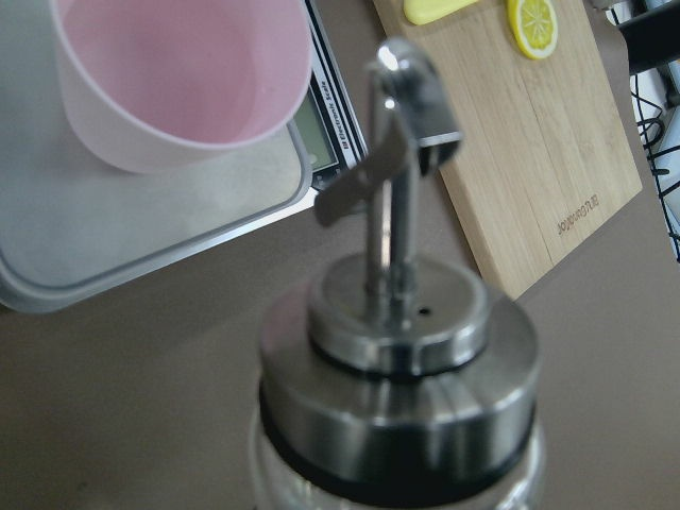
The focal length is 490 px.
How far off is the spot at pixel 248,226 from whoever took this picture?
9.8 inches.

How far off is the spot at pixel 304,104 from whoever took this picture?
10.9 inches.

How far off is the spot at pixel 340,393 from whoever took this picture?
5.7 inches.

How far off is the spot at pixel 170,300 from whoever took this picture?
9.9 inches.

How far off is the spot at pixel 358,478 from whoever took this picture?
5.6 inches.

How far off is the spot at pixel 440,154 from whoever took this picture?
5.1 inches.

